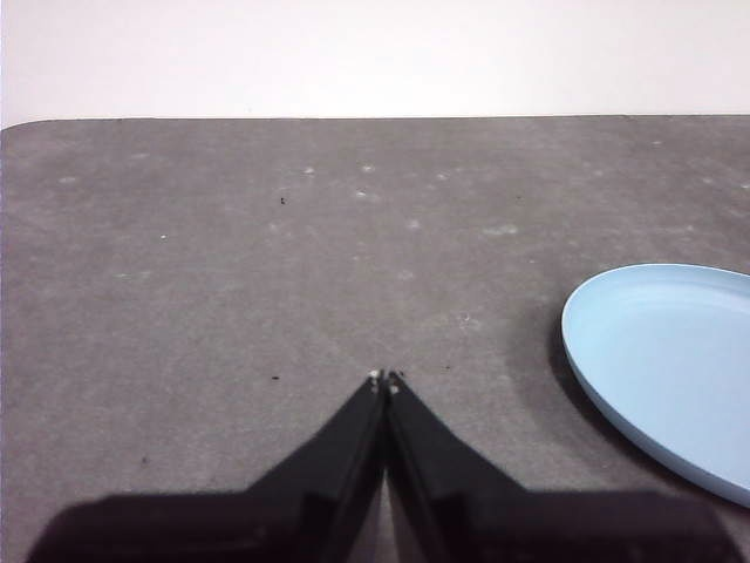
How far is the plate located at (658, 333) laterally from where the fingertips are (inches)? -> I'd say 6.9 in right.
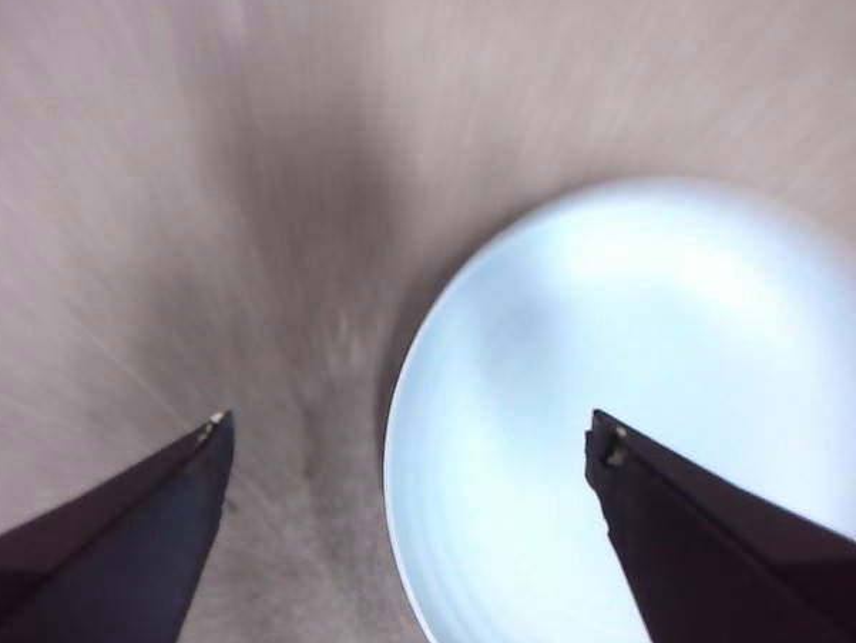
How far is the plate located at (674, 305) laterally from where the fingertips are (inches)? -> I'd say 4.3 in right.
